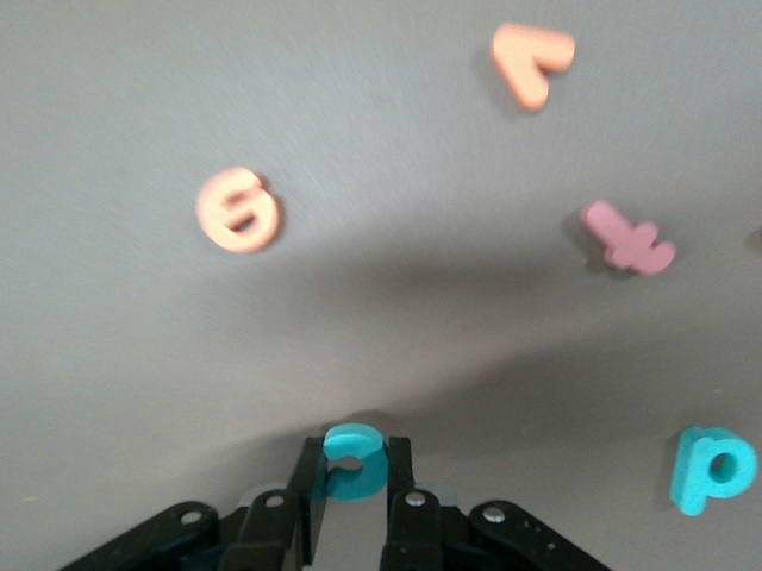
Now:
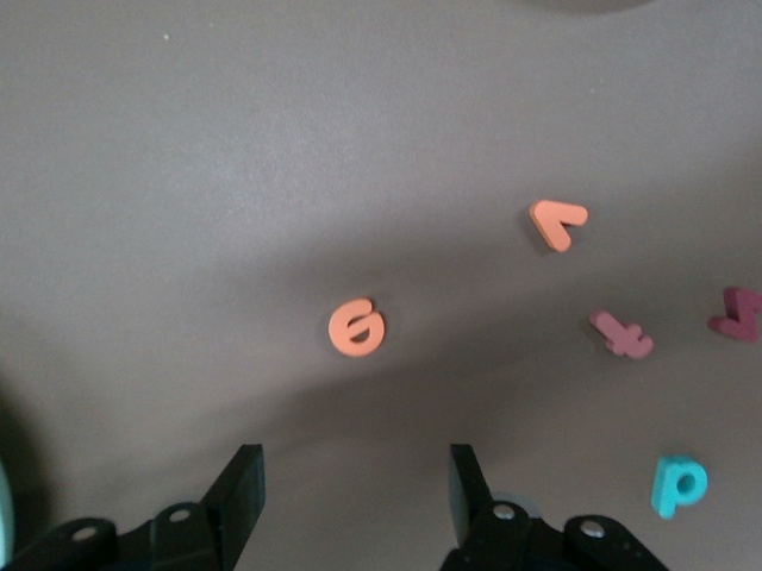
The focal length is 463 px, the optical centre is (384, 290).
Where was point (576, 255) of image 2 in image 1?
[559, 120]
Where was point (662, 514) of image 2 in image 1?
[686, 509]
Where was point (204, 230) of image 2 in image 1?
[32, 70]
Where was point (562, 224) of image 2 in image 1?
[538, 65]
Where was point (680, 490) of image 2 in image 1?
[714, 477]
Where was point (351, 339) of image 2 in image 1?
[230, 227]
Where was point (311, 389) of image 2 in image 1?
[183, 301]
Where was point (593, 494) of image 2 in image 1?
[584, 474]
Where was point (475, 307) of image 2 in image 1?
[411, 192]
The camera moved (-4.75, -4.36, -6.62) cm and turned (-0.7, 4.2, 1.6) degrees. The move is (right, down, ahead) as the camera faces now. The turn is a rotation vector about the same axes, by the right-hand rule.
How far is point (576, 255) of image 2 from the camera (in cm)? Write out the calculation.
Match in image 1: (559, 120)
Lens distortion: small
Corrected for the turn = (559, 120) rotated by (0.7, -4.2, -1.6) degrees = (517, 113)
Parallax in y = 113 - 255 = -142 px
Pixels from centre = 113 - 290 = -177 px
Depth = (focal length * move down - pixels from centre * move ahead) / parallax = (463 * (-4.36) - (-177) * (-6.62)) / (-142) = (-2018.68 - 1171.74) / (-142) = -3190.42 / (-142) = 22.5 cm
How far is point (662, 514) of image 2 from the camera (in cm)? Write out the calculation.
Match in image 1: (686, 509)
Lens distortion: small
Corrected for the turn = (686, 509) rotated by (0.7, -4.2, -1.6) degrees = (644, 485)
Parallax in y = 485 - 514 = -29 px
Pixels from centre = 485 - 290 = 195 px
Depth = (focal length * move down - pixels from centre * move ahead) / parallax = (463 * (-4.36) - 195 * (-6.62)) / (-29) = (-2018.68 - (-1290.9)) / (-29) = -727.78 / (-29) = 25.1 cm
